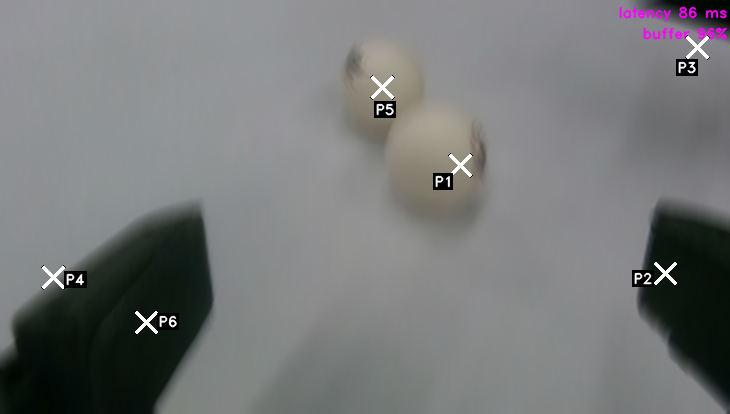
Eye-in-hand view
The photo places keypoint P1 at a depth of 16 centimeters.
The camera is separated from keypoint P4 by 15 centimeters.
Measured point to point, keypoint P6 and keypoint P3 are 42 centimeters apart.
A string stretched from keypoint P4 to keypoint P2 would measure 17 centimeters.
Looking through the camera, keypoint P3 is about 34 centimeters away.
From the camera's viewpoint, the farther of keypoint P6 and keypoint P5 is keypoint P5.
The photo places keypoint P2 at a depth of 8 centimeters.
